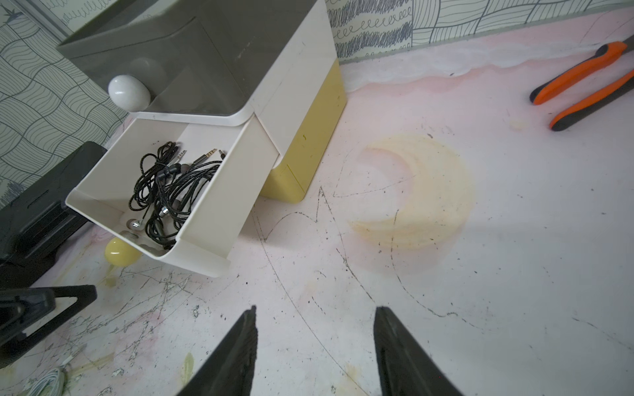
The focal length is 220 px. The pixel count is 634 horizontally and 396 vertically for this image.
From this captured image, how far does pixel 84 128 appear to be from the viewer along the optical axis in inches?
23.93

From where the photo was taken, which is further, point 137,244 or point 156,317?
point 156,317

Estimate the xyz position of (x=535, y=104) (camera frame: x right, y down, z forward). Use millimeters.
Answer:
(257, -96, 257)

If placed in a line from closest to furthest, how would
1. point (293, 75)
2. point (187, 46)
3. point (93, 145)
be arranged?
point (187, 46)
point (293, 75)
point (93, 145)

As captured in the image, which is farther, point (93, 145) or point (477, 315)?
point (93, 145)

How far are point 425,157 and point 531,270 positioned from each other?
14.2 centimetres

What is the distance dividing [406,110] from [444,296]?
0.235m

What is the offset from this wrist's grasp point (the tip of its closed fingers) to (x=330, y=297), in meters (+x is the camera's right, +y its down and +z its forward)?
(0.016, 0.050, 0.135)

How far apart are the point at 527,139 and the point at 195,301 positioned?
427 mm

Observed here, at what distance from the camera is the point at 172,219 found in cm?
24.1

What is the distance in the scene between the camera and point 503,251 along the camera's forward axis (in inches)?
7.95

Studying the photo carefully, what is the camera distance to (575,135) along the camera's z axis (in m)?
0.232

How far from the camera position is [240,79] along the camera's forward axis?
176 mm

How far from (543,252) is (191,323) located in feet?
1.206

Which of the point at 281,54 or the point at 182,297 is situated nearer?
the point at 281,54

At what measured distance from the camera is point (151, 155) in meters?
0.291

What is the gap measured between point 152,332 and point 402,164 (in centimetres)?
36.9

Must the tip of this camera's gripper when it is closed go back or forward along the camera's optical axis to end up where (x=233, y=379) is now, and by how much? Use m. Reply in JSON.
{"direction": "back", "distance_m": 0.025}

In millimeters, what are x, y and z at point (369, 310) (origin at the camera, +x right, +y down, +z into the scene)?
(53, 105, 213)

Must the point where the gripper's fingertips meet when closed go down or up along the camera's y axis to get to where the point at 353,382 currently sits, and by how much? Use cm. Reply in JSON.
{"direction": "down", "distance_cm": 10.1}

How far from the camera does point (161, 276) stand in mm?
316

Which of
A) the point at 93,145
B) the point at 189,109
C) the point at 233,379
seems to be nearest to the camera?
the point at 233,379

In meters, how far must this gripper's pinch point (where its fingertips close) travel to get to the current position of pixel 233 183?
0.133

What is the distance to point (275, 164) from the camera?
240 mm

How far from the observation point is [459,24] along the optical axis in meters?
0.373

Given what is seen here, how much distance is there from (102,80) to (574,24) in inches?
23.18

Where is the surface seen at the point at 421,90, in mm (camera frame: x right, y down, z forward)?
(161, -144, 333)
